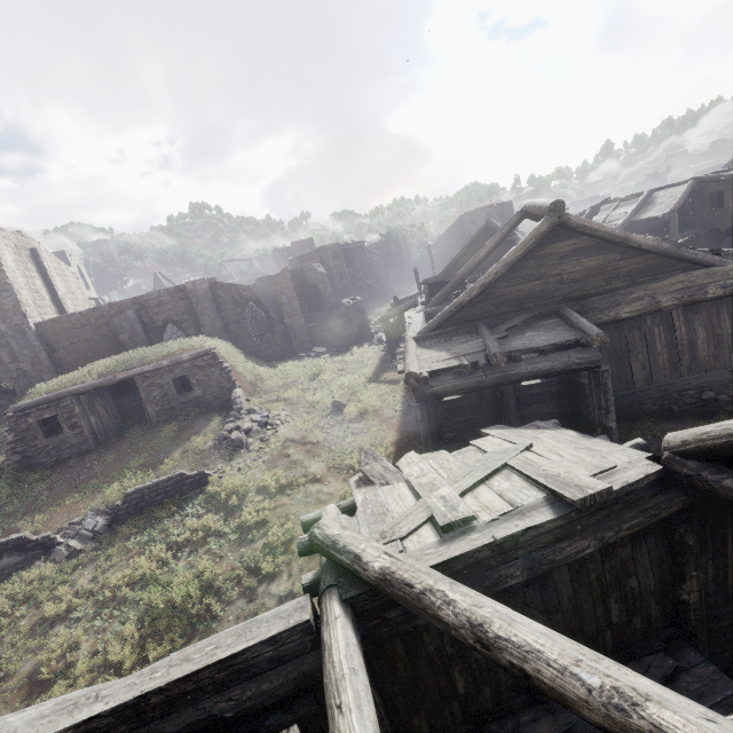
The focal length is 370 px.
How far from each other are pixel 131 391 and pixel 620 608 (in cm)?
2481

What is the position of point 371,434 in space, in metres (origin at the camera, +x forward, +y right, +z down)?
(13.27, 0.19, 2.47)

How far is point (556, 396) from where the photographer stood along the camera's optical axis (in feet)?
36.8

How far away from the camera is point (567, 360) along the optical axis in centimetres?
883

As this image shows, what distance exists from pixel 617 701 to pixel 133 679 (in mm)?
4780

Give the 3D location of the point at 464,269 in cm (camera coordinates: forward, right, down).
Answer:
(1504, 402, -397)

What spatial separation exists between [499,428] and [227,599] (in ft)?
24.7

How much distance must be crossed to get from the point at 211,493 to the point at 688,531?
39.3 ft

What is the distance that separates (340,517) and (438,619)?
2866mm

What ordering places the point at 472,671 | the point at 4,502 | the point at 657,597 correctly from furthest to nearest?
the point at 4,502 > the point at 657,597 > the point at 472,671

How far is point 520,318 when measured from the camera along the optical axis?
1046 cm

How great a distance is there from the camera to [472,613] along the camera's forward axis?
3191 millimetres

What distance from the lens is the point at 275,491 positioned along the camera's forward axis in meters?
11.7

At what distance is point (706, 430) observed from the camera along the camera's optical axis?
4293 mm

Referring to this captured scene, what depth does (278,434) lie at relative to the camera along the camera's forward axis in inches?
566

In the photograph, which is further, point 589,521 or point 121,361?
point 121,361

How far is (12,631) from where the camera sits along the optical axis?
908cm

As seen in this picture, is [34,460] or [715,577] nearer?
[715,577]

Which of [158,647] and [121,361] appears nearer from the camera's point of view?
[158,647]

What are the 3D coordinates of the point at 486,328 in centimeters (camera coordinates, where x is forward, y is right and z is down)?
(1062, 347, -111)

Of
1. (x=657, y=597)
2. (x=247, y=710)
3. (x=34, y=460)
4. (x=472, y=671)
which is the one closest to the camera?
(x=247, y=710)

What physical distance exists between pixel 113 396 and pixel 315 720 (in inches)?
882

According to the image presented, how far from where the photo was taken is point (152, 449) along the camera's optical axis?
15312 mm
